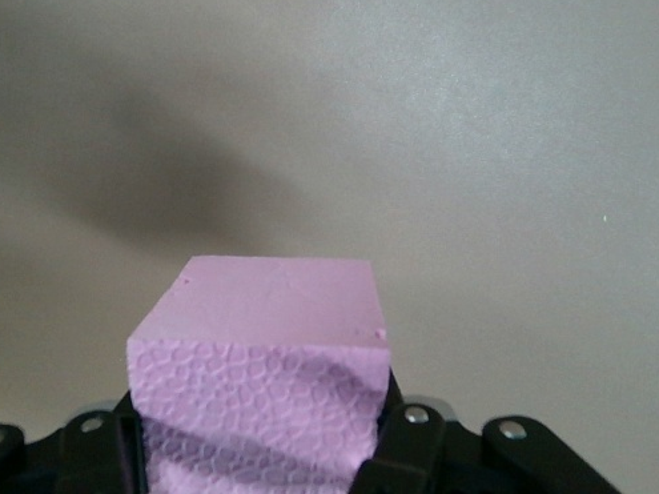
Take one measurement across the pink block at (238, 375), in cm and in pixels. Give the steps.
Actual size ≈ 5.9 cm
Opposite edges: (129, 375), (388, 375)
Size in the image = 388 − 129 = 259 px
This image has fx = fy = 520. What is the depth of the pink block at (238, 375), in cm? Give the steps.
Distance from the camera = focal length × actual size ÷ size in the image = 520 × 5.9 ÷ 259 = 11.8 cm
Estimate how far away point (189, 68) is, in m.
0.295
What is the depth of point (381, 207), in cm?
31.2
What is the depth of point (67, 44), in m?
0.293
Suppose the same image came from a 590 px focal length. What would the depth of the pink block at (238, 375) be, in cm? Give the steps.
Distance from the camera = focal length × actual size ÷ size in the image = 590 × 5.9 ÷ 259 = 13.4 cm
